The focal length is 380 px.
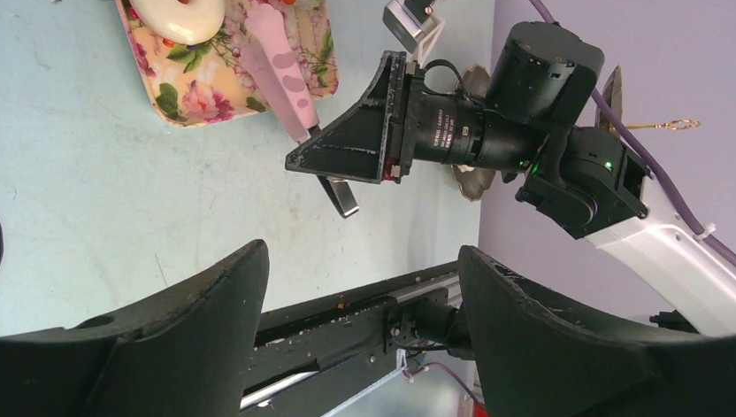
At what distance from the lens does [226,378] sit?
104 mm

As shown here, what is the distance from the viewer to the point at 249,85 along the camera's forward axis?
35.9 cm

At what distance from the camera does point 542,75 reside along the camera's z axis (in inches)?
10.13

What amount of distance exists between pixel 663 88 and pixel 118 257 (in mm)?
868

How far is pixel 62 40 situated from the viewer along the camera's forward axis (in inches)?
9.80

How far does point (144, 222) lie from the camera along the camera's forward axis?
0.299 metres

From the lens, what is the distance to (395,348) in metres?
0.590

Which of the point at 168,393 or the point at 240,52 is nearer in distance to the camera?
the point at 168,393

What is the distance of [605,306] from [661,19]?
0.546 metres

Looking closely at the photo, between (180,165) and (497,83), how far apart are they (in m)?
0.263

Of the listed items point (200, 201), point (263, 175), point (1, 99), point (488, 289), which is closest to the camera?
point (488, 289)

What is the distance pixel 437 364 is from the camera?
28.74 inches

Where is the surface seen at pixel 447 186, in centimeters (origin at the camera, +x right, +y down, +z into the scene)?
(14.8, -4.1, 71.0)

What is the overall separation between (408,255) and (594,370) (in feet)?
1.845

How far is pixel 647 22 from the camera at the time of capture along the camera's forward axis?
0.696 metres

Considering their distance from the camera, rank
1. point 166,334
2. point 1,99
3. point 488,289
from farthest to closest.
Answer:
1. point 1,99
2. point 488,289
3. point 166,334

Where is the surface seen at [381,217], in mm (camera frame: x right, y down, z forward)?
(20, 13, 553)

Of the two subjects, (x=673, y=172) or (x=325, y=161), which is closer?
(x=325, y=161)

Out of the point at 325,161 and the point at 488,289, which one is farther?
the point at 325,161

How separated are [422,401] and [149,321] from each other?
72.4 centimetres

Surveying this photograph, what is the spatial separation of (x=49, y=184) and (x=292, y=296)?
9.74 inches

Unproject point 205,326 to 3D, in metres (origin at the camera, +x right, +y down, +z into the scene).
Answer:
(-0.039, 0.028, 0.091)

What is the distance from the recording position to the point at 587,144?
0.295m
